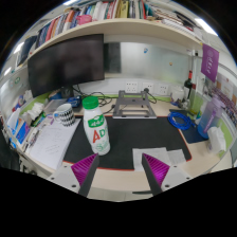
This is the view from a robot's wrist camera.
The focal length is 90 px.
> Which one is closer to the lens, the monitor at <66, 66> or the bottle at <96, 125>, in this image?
the bottle
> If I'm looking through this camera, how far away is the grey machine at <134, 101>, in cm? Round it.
~53 centimeters
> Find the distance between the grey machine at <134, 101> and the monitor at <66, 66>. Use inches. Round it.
~19 inches
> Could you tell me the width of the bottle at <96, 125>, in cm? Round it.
~6 centimeters
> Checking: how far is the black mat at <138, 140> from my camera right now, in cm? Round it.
~36 centimeters
